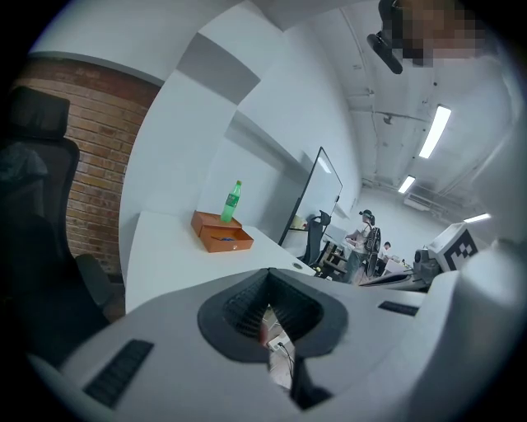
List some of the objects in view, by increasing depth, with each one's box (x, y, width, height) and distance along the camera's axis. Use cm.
1. brown box: [191, 211, 63, 41], 54.9 cm
2. green plastic bottle: [221, 181, 20, 42], 64.2 cm
3. black office chair: [301, 210, 30, 56], 138.4 cm
4. whiteboard: [296, 148, 47, 73], 141.5 cm

